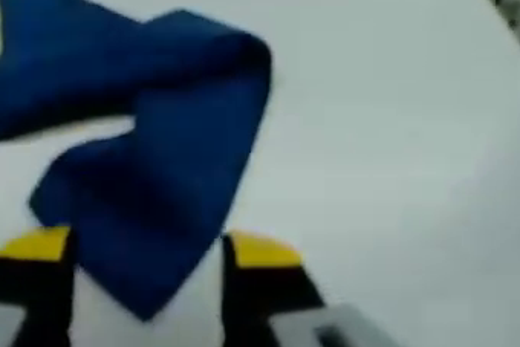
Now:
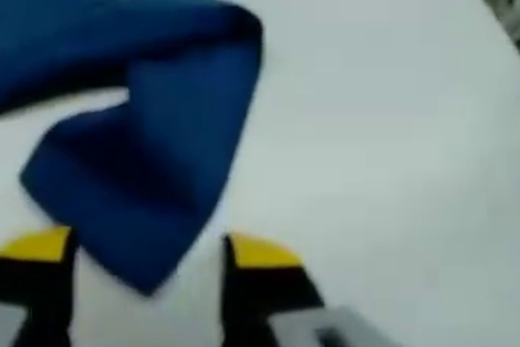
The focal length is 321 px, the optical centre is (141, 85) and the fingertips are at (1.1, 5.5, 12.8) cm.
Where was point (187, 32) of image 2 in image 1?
[196, 63]
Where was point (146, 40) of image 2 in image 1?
[155, 69]
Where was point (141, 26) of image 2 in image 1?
[151, 55]
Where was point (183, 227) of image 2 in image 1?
[187, 253]
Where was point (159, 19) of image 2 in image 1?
[169, 48]
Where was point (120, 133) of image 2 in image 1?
[126, 163]
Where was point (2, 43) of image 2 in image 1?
[14, 66]
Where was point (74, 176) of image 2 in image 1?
[80, 204]
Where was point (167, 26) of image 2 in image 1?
[176, 56]
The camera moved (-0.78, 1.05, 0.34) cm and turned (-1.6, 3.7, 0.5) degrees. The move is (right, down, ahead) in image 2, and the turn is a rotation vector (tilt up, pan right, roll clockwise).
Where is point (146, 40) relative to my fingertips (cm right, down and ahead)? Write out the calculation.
Same point in image 1: (155, 69)
Lens distortion: small
Without the rotation = (155, 69) rotated by (1.6, -3.7, -0.5) degrees = (134, 60)
Shift in y = 60 - 40 = 20 px
Pixels from centre = 60 - 85 = -25 px
Depth = (focal length · move down - pixels from centre · move ahead) / shift = (321 · 1.05 - (-25) · 0.34) / 20 = (337.05 - (-8.5)) / 20 = 345.55 / 20 = 17.3 cm
Right of the camera = (x - centre x) · depth / focal length = (146 - 141) · 17.3 / 321 = 0.3 cm
Down from the camera = (y - centre y) · depth / focal length = (40 - 85) · 17.3 / 321 = -2.4 cm
From the fingertips = (right, down, depth) - fingertips = (0.3, -2.4, 17.3) - (1.1, 5.5, 12.8) = (-0.8, -7.9, 4.5) cm
Between the fingers? no
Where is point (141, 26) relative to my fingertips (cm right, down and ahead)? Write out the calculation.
Same point in image 1: (151, 55)
Lens distortion: small
Without the rotation = (151, 55) rotated by (1.6, -3.7, -0.5) degrees = (130, 46)
Shift in y = 46 - 26 = 20 px
Pixels from centre = 46 - 85 = -39 px
Depth = (focal length · move down - pixels from centre · move ahead) / shift = (321 · 1.05 - (-39) · 0.34) / 20 = (337.05 - (-13.26)) / 20 = 350.31 / 20 = 17.5 cm
Right of the camera = (x - centre x) · depth / focal length = (141 - 141) · 17.5 / 321 = 0.0 cm
Down from the camera = (y - centre y) · depth / focal length = (26 - 85) · 17.5 / 321 = -3.2 cm
From the fingertips = (right, down, depth) - fingertips = (0.0, -3.2, 17.5) - (1.1, 5.5, 12.8) = (-1.1, -8.7, 4.7) cm
Between the fingers? no
